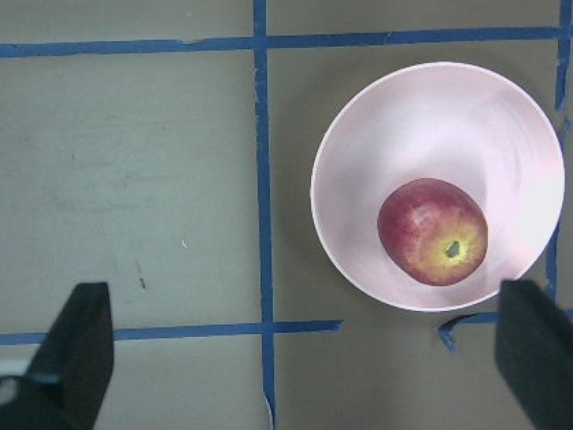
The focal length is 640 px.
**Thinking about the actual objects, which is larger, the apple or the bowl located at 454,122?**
The bowl

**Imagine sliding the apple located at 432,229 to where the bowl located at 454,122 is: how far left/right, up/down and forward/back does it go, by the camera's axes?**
Right by 33 millimeters / up by 77 millimeters / forward by 57 millimeters

